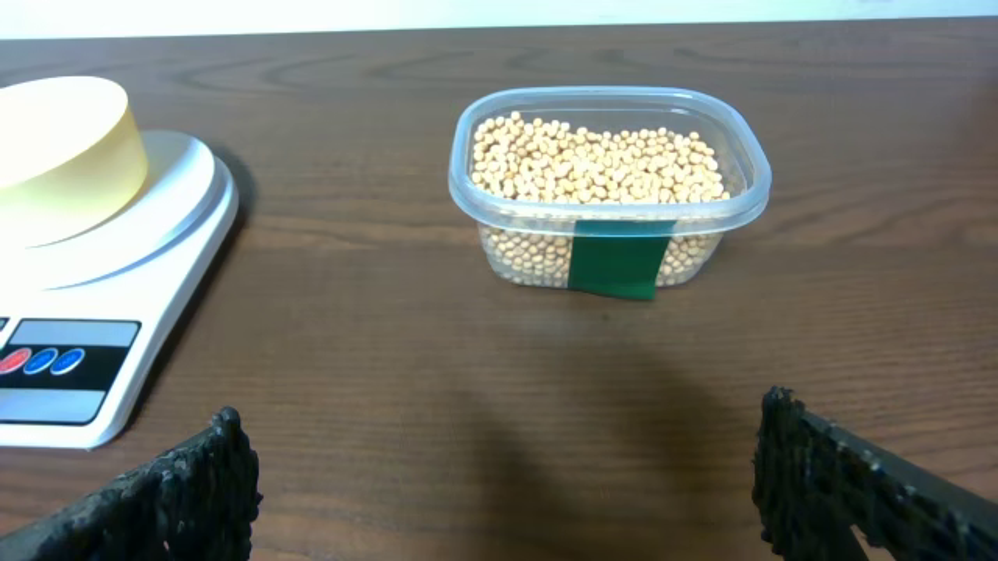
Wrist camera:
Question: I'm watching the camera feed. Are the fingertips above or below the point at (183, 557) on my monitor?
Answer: In the image, the fingertips are above the point at (183, 557).

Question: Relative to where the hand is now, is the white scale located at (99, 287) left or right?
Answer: Should be left.

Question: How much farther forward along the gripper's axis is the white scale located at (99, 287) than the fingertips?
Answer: Still 17.3 centimeters.

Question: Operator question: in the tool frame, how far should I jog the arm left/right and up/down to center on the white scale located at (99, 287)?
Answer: The gripper should go 21.7 centimeters left and 4.7 centimeters down.

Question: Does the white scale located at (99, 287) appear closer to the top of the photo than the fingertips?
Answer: Yes.

